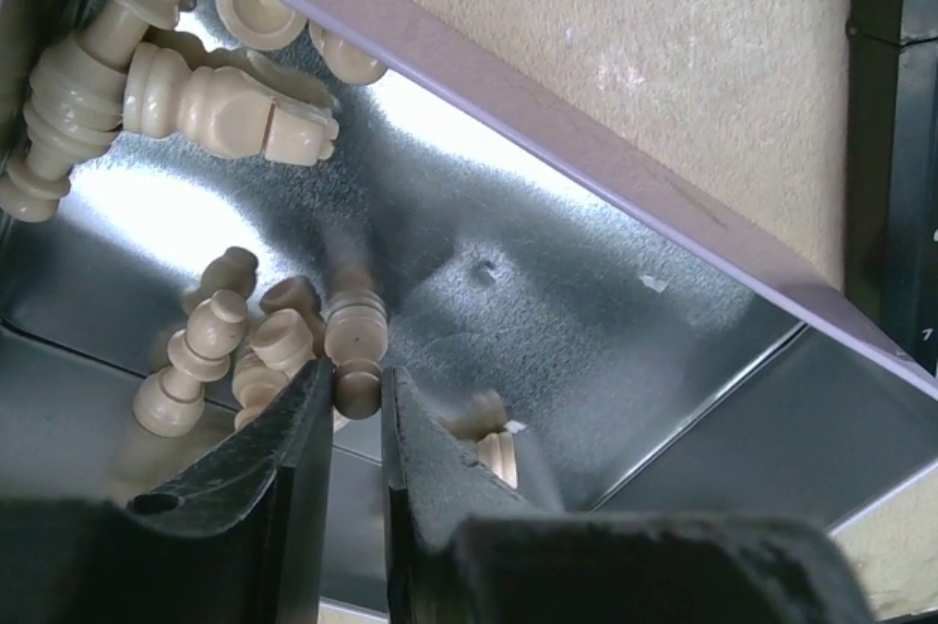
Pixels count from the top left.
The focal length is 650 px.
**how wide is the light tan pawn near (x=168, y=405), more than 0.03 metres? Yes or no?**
No.

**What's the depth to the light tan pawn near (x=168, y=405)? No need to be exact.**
Close to 0.16 metres.

